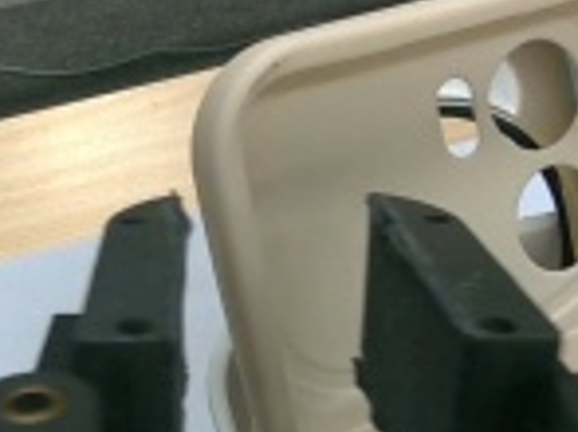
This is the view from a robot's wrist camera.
Which is nearer in depth, the spot at x=418, y=327 or the spot at x=261, y=371?
a) the spot at x=261, y=371
b) the spot at x=418, y=327

b

distance camera the spot at x=9, y=9
a) 61.0in
b) 101.0in
c) 167.1in
d) 276.6in

a

how far behind the spot at x=379, y=335, depth-wise, is the spot at x=296, y=217?
a) 1.7in
b) 3.1in
c) 0.9in

c

what is distance of the case @ x=473, y=108 to the camera
a) 7.0in
b) 4.9in

b

What's the distance to the spot at x=454, y=327 from the camera position?
a) 1.9in
b) 3.1in

b

